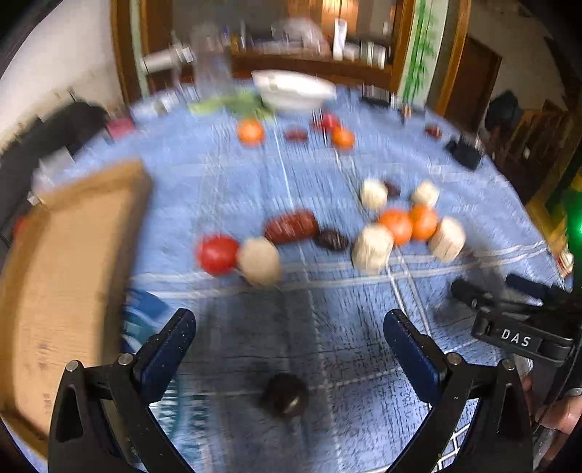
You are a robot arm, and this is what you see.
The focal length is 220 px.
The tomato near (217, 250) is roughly 27 millimeters across.
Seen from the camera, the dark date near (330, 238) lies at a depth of 167 millimeters.
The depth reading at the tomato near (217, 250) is 141 millimeters.
